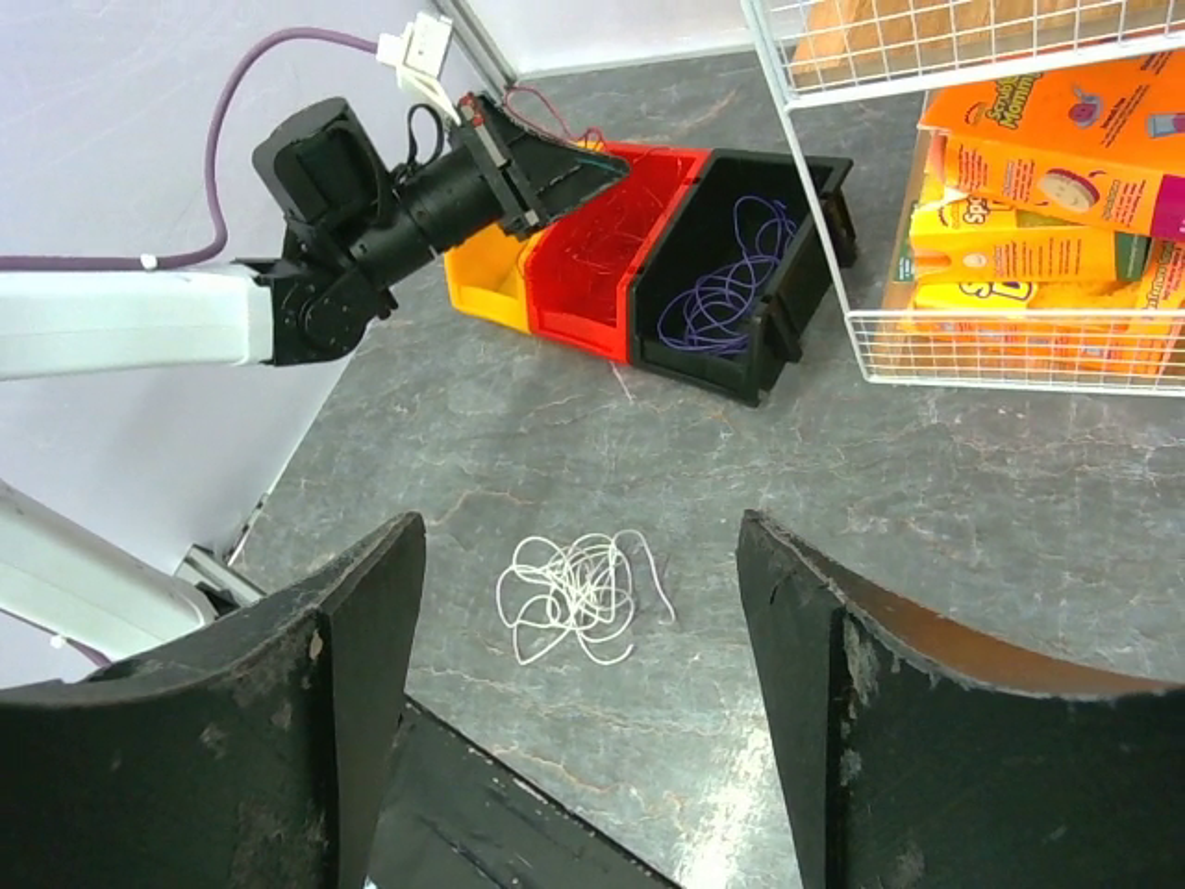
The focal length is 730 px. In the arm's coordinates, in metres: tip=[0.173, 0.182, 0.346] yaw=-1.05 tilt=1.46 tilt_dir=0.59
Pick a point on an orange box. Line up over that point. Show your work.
Orange box: at (1071, 143)
Where the gripper would land: (880, 755)
Gap right in the image ≈ 0.171 m
Gap up in the image ≈ 0.246 m
Image right, in the arm's axes = (cos(yaw), sin(yaw)) = (cos(-1.05), sin(-1.05)) = (0.498, -0.867)
Image up, in the arm's axes = (-sin(yaw), cos(yaw)) = (0.867, 0.498)
Move = gap right · image right + gap up · image up = 0.171 · (0.498, -0.867) + 0.246 · (0.867, 0.498) = (0.298, -0.026) m
Target = tip + move = (0.173, 0.182) + (0.298, -0.026) = (0.471, 0.156) m
Distance to move = √(0.298² + (-0.026)²) = 0.299 m
Lined up before the move (within 0.02 m)? 0.299 ≥ 0.02, so no
